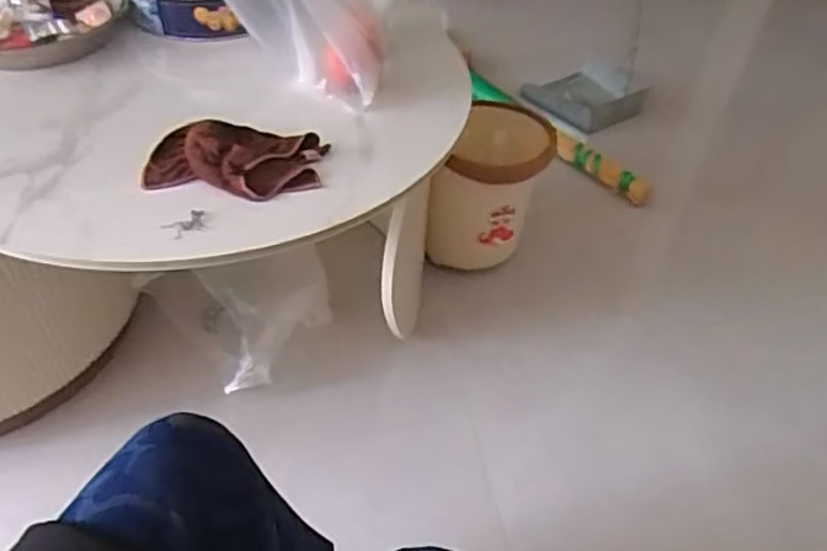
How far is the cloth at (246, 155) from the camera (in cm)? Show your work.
Edges: (147, 160), (320, 179)
Real size ≈ 21.3 cm
Size in pixels = sqrt((320 - 147)^2 + (179 - 160)^2) = 174 px
Focal length ≈ 710 px
Distance from the camera = focal length * real size / size in pixels = 710 * 21.3 / 174 = 86.9 cm
